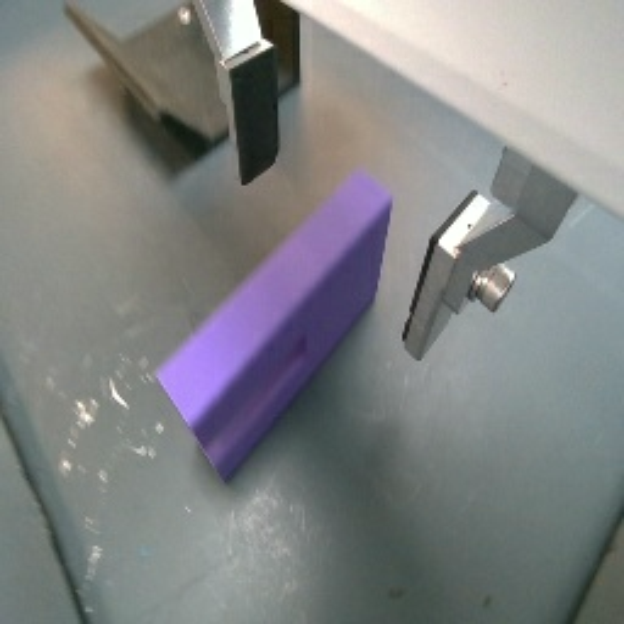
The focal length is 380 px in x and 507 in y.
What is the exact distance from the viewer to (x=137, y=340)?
0.189 m

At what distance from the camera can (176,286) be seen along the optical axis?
0.662 ft

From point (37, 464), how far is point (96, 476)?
0.089 ft

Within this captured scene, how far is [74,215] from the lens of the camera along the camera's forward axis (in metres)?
0.224

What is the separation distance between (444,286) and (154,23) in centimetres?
29.4

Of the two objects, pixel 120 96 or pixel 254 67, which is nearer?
pixel 254 67

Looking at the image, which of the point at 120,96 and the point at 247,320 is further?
the point at 120,96

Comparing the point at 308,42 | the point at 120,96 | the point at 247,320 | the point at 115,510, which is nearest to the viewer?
the point at 247,320

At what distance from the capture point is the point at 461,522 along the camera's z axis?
5.99 inches

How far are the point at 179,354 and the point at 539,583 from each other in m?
0.147

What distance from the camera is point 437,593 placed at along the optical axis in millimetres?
142

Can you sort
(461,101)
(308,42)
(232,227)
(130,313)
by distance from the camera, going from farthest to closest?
(308,42) > (232,227) > (130,313) > (461,101)

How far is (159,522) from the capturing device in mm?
154

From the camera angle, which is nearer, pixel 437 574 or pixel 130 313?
pixel 437 574

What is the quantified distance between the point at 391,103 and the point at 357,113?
0.025 metres

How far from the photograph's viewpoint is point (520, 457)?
0.532ft

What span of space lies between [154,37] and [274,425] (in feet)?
0.812

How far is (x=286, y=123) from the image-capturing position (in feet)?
0.832

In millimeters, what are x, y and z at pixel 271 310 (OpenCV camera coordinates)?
(-11, -1, 132)

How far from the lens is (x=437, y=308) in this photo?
0.376ft

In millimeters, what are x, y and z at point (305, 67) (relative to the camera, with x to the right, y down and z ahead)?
(1, -137, 279)

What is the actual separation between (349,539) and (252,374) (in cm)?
6.6

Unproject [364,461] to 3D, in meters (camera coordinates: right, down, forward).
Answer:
(0.025, 0.047, 0.163)
